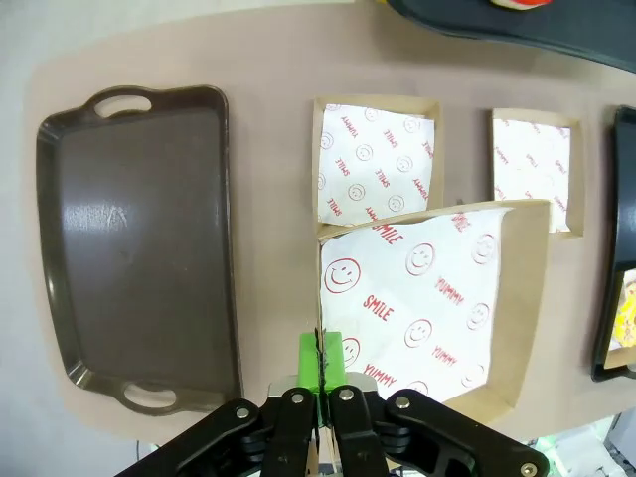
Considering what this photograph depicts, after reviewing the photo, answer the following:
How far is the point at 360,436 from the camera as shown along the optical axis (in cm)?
8.4

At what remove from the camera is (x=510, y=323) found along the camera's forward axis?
0.194 metres

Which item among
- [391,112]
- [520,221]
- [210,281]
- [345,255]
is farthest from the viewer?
[210,281]

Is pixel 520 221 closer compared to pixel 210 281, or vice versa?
pixel 520 221

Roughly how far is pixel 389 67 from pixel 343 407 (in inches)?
14.33

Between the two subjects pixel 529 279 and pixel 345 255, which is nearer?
pixel 345 255

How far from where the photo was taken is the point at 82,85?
1.229 feet

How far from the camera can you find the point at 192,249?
398 mm

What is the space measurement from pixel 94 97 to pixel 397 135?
355 mm

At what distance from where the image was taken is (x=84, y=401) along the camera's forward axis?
0.454m

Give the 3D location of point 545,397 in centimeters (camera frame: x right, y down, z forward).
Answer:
(33.1, 22.4, 41.7)

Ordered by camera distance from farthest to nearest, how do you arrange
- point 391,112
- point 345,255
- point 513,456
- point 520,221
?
point 391,112
point 520,221
point 345,255
point 513,456

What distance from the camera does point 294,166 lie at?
38.2 centimetres

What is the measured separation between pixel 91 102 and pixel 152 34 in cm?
11.3

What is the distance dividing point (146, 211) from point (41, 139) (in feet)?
0.646

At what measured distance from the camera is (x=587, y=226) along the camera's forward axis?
375 millimetres

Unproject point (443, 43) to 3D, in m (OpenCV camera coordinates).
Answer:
(0.144, -0.229, 0.351)

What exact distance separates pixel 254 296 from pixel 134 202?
0.185 metres

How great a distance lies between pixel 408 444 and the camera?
0.091 meters

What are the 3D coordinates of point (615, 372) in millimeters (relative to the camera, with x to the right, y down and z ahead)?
(441, 191, 375)

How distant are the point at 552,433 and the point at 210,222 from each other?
59.3 cm

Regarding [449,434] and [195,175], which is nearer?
[449,434]

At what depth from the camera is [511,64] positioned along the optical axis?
34.9 cm
